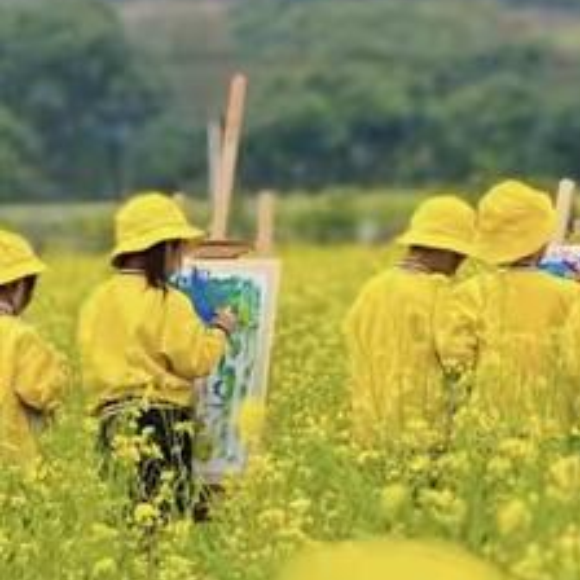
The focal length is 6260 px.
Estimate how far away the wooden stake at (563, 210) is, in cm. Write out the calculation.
Endpoints: (568, 178), (558, 243)
Actual span: about 24.3 cm
Span in the image = sqrt((568 - 558)^2 + (243 - 178)^2) = 66 px
Depth = focal length * actual span / span in the image = 6260 * 24.3 / 66 = 2304.8 cm
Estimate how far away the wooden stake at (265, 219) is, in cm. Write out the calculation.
Endpoints: (266, 190), (263, 255)
Actual span: about 23.7 cm
Span in the image = sqrt((266 - 263)^2 + (255 - 190)^2) = 65 px
Depth = focal length * actual span / span in the image = 6260 * 23.7 / 65 = 2282.5 cm
